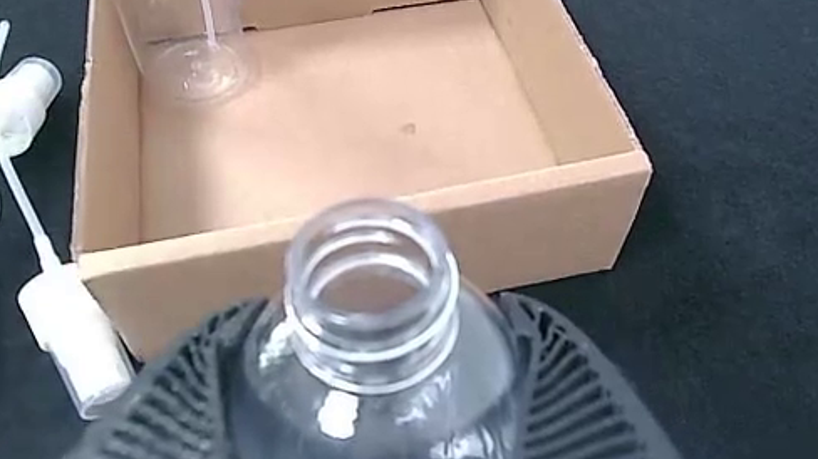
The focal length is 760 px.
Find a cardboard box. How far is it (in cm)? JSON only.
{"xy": [431, 79], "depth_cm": 28.3}
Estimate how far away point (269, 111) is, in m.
0.28
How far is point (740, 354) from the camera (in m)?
0.22
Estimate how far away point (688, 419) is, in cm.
21.1
